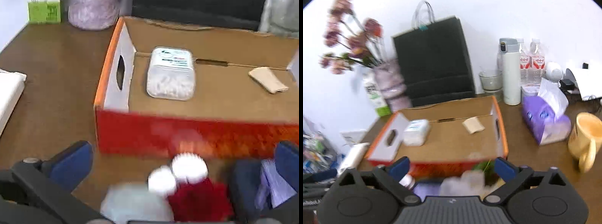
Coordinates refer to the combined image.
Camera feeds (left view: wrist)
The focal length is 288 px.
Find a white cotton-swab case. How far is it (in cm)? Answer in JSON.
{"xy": [171, 74], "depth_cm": 39.1}
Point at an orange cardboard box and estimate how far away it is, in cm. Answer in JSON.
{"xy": [206, 136], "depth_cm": 29.1}
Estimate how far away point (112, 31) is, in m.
0.554
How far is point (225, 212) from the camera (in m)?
0.240
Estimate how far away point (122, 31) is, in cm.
43.0
